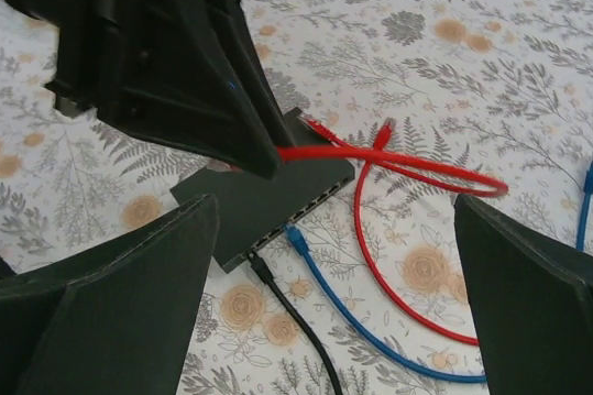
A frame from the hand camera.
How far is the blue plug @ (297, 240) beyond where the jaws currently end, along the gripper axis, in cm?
About 11.4 centimetres.
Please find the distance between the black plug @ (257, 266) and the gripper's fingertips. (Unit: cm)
Something like 27.2 centimetres.
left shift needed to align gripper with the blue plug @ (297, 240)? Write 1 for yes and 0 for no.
1
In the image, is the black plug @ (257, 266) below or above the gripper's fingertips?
In the image, the black plug @ (257, 266) is below the gripper's fingertips.
